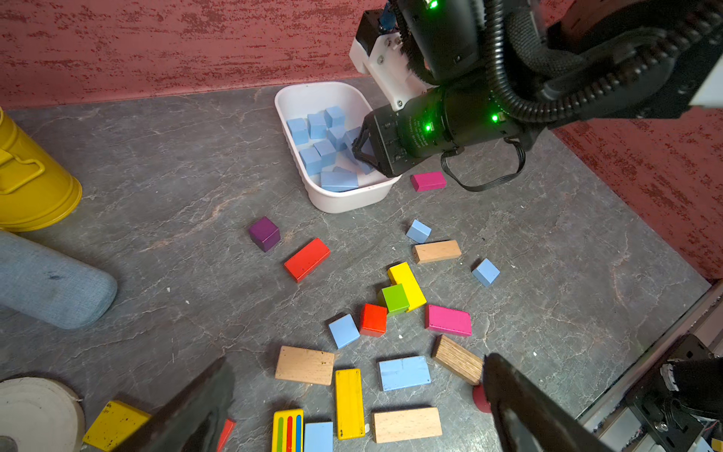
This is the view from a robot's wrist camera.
point-to-point distance the small blue block at 345,332–the brown block at 305,366 (cm): 6.0
the brown block at 305,366 tip-to-tip length (cm): 5.9
depth to the small blue block at 345,332 (cm): 31.2
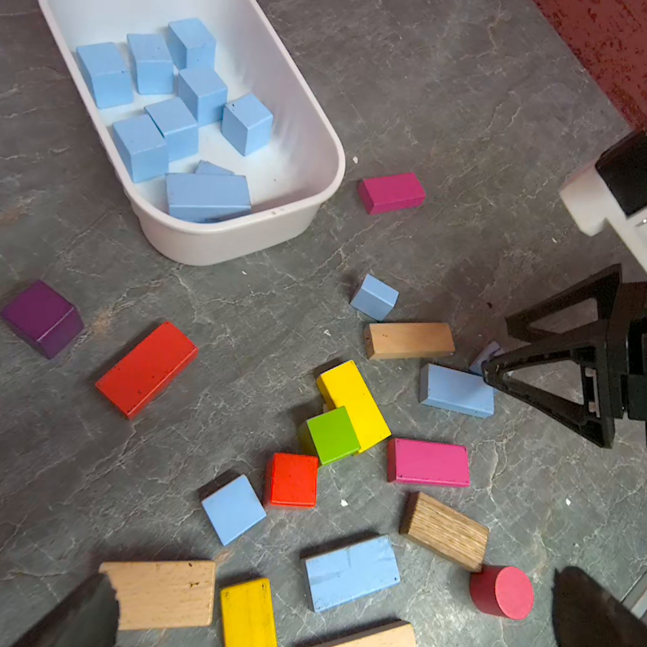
point-to-point distance the small blue block at 355,570–the blue cube at 136,135 (cm): 32.9
the small blue block at 355,570 tip-to-tip length (cm): 5.9
depth to the small blue block at 355,570 (cm): 28.4
